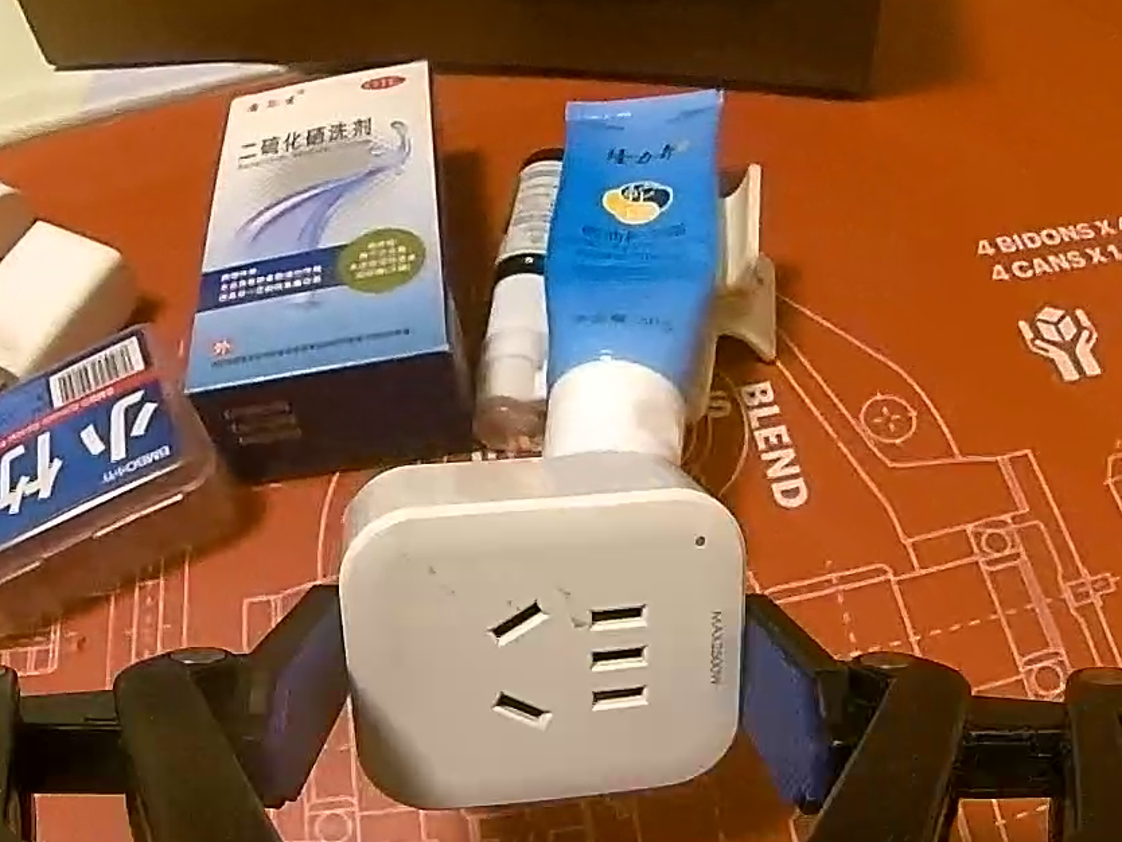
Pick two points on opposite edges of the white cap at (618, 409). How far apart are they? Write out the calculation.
Actual span ≈ 2.7 cm
Edge pixels: (548, 404), (682, 414)
Span in the image = √((682 - 548)² + (414 - 404)²) = 134 px
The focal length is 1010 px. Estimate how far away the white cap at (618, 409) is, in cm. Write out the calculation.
Depth = focal length · actual span / span in the image = 1010 · 2.7 / 134 = 20.4 cm
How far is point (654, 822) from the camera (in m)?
0.19
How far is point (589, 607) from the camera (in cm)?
12.1
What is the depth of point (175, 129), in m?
0.36
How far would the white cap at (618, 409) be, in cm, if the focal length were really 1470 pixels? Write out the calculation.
Depth = focal length · actual span / span in the image = 1470 · 2.7 / 134 = 29.6 cm
